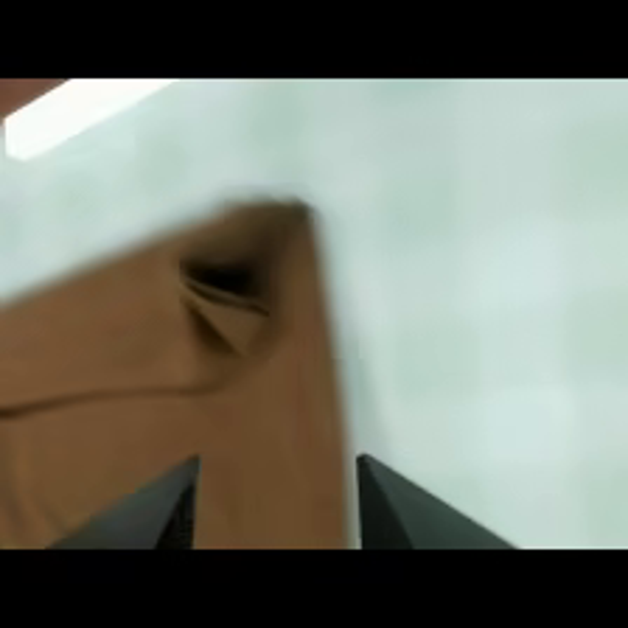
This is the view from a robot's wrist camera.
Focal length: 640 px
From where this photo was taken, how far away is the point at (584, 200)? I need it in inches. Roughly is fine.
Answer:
11in
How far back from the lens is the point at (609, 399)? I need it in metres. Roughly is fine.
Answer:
0.28m
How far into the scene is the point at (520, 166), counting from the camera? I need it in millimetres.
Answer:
288mm
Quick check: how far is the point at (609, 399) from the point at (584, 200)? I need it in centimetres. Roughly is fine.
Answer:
9cm
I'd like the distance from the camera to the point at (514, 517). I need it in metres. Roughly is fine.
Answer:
0.30m
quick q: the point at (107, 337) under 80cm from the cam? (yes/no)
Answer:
Yes
